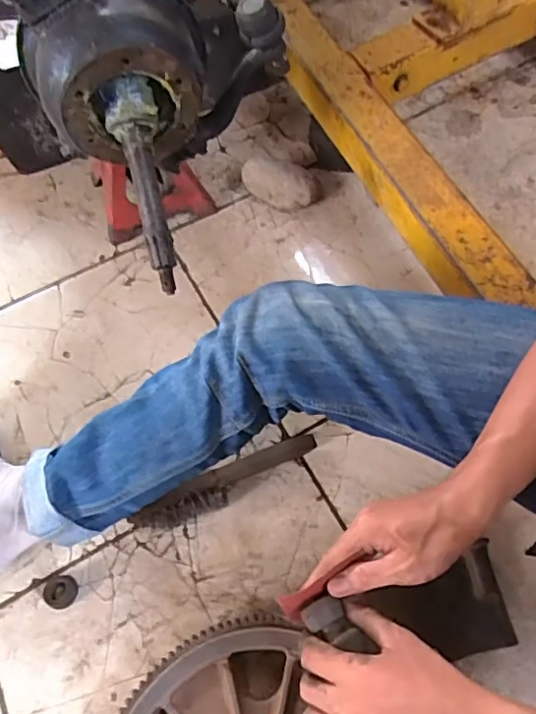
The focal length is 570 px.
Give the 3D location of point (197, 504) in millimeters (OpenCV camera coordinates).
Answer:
(-81, 174, 703)

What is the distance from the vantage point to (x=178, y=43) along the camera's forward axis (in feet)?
1.875

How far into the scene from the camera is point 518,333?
0.465 m

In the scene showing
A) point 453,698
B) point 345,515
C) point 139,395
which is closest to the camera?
point 453,698

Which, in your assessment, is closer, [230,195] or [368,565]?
[368,565]

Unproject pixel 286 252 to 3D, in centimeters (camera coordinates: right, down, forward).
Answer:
(3.2, -16.2, 87.9)

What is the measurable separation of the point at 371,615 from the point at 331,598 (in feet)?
0.102

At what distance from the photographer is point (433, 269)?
702 mm

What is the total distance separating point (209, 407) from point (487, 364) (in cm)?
25.9

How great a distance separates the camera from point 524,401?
412 mm

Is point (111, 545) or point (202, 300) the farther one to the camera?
point (202, 300)

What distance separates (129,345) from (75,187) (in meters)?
0.335

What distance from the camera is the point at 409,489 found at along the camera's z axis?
2.302 ft

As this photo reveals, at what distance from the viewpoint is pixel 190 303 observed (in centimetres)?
85.5

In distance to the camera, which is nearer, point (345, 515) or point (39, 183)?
point (345, 515)

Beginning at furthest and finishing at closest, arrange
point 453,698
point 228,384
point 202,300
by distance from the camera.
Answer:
point 202,300 → point 228,384 → point 453,698

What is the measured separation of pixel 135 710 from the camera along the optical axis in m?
0.590

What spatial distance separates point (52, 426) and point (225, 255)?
1.144 feet

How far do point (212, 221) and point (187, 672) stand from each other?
0.634 metres

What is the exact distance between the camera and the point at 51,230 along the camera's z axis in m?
0.958

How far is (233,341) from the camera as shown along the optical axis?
54.8cm

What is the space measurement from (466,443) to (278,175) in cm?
56.0

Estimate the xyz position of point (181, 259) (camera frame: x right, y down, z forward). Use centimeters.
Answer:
(-13.1, -15.4, 90.9)
